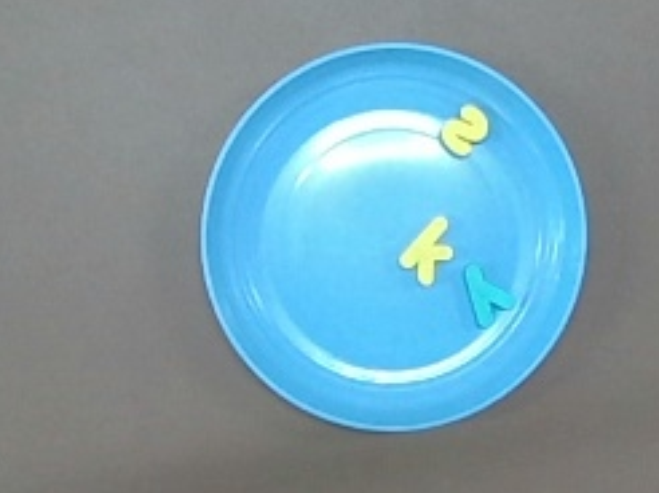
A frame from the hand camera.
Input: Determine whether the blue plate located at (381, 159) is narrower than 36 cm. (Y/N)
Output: Y
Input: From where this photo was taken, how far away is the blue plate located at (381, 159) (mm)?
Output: 541 mm
